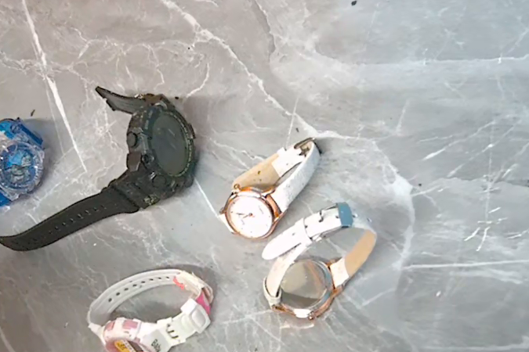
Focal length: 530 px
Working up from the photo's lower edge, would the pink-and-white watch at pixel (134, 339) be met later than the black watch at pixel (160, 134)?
no
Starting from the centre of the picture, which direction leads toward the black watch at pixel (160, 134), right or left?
left
